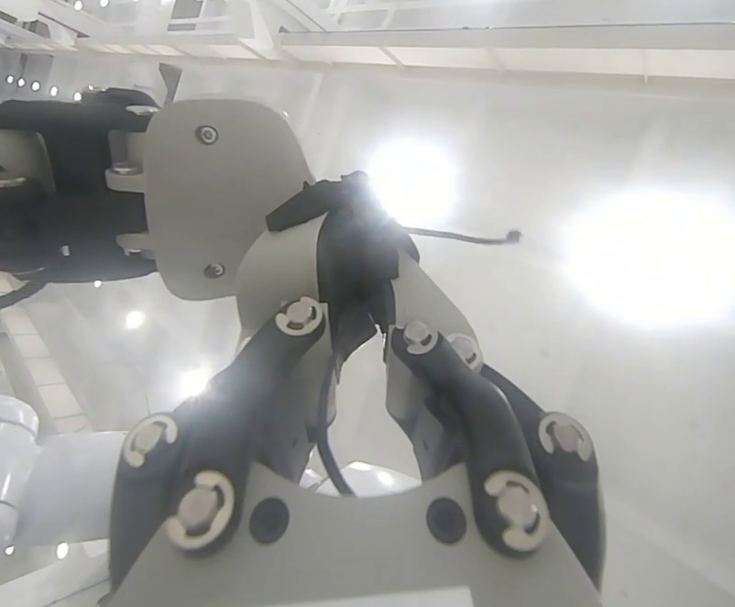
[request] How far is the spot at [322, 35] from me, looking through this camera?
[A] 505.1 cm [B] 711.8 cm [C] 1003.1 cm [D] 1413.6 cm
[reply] A
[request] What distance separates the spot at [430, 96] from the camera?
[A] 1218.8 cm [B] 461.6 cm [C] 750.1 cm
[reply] B
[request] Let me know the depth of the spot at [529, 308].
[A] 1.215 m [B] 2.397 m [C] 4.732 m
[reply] C
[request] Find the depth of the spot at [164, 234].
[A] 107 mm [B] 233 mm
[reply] A
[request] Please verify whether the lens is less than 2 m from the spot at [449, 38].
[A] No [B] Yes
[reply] A
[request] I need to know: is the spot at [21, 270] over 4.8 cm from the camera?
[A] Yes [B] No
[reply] A
